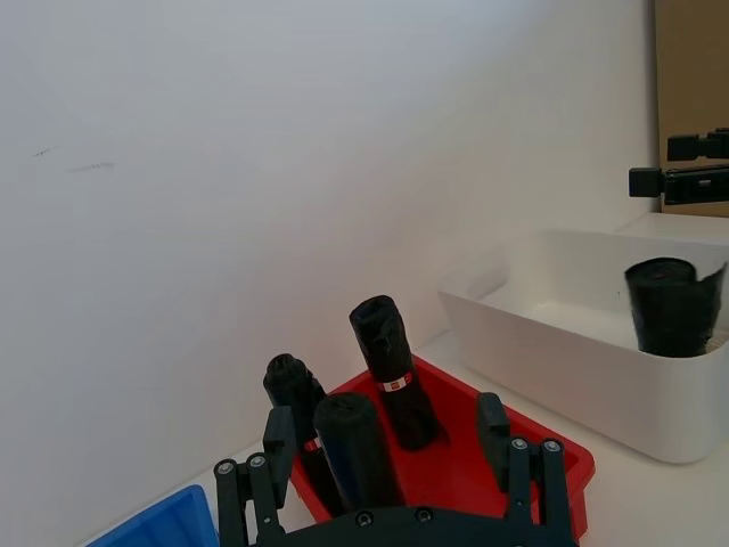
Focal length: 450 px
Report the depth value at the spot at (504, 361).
47.3 cm
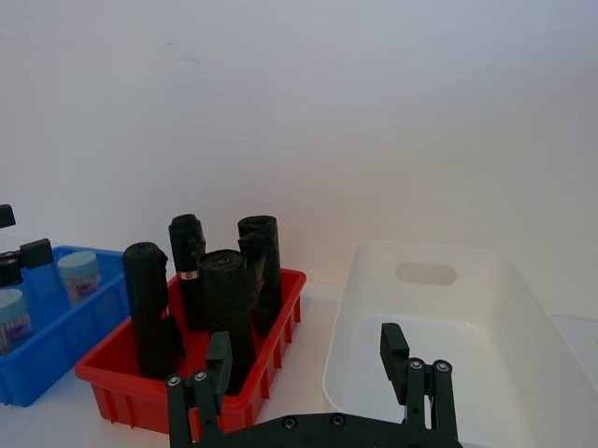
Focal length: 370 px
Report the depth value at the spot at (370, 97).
49.6 cm
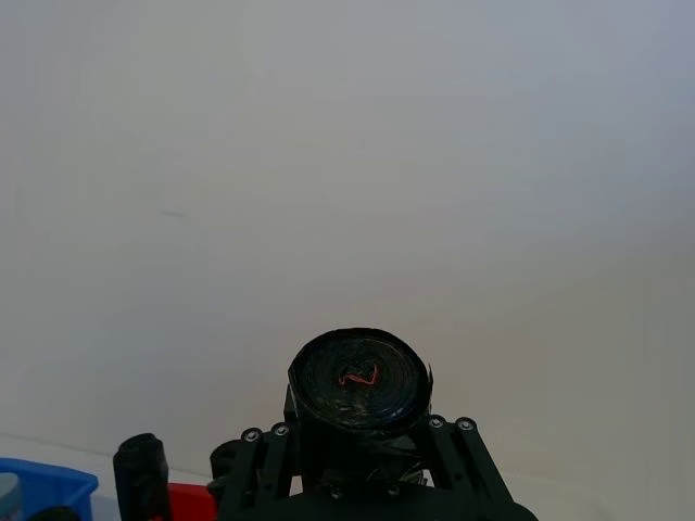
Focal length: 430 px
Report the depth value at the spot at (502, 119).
39.1 cm
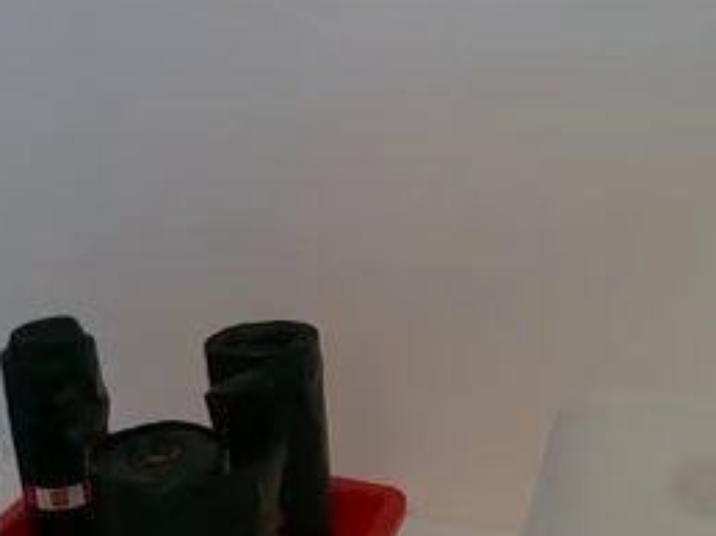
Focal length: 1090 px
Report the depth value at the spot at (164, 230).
61.2 cm
